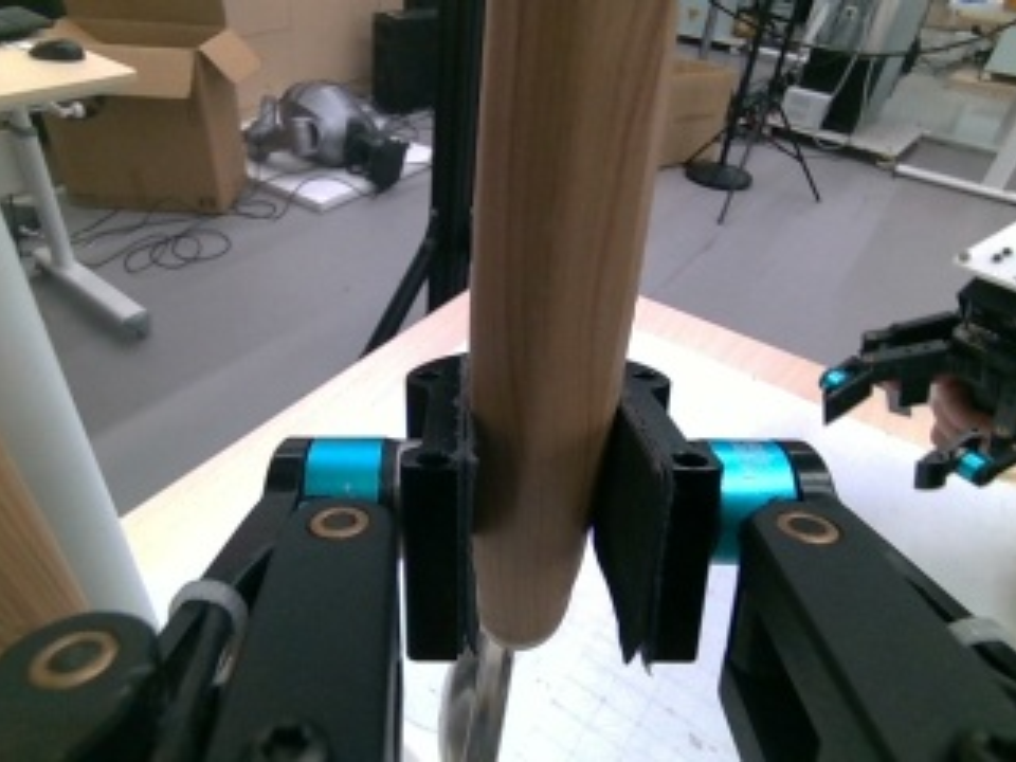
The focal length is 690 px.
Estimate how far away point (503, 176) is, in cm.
7.3
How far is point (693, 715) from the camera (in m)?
0.411
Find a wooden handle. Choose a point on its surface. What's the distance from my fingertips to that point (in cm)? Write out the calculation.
Where the fingertips would meet: at (522, 425), depth ≈ 11.4 cm
Wooden handle: at (579, 55), depth ≈ 6.5 cm
Forward = object depth − fingertip depth = 6.5 − 11.4 = -4.9 cm
Right of the fingertips ≈ 0.1 cm
Down from the fingertips ≈ -3.8 cm
Distance = √(forward² + right² + down²) = √((-4.9)² + 0.1² + (-3.8)²) = 6.2 cm
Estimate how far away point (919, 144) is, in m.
3.498
